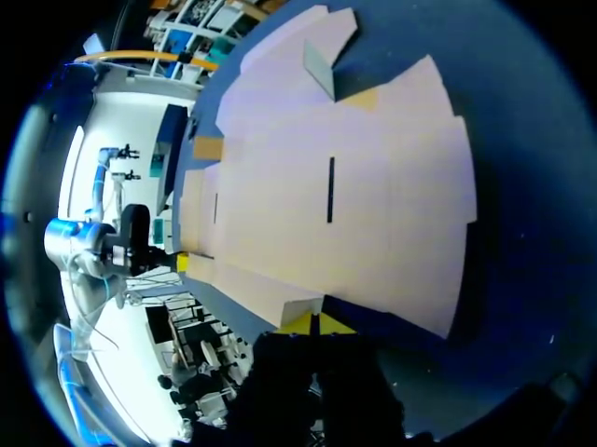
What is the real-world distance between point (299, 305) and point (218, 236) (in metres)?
0.186

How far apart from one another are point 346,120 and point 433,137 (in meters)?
0.059

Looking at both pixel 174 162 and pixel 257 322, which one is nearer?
pixel 257 322

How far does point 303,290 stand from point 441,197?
0.357 feet

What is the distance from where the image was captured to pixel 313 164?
0.131m

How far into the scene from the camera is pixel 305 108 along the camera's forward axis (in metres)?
0.136

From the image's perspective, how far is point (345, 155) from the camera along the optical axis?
113mm

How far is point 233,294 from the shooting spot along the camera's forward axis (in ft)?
0.722

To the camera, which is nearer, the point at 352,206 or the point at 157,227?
the point at 352,206

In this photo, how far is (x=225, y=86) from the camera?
0.292 meters

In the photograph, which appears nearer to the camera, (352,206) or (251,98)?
(352,206)

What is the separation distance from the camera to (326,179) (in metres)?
0.124

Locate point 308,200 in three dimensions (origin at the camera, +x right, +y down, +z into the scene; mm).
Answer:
(-3, -27, 136)

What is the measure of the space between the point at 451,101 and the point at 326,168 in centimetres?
9.3

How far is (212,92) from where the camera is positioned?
0.362m

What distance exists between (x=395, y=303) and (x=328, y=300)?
45 millimetres

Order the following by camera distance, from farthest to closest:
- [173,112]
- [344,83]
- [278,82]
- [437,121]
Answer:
[173,112] > [278,82] > [344,83] > [437,121]

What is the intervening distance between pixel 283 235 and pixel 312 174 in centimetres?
5.3

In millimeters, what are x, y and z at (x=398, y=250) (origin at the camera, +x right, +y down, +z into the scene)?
(45, 6, 95)

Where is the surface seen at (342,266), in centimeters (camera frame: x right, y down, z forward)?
(1.8, 1.7, 11.7)

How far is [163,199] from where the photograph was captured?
3.468 feet

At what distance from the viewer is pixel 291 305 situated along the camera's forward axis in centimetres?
10.6

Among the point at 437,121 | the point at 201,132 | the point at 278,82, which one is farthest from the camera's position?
the point at 201,132
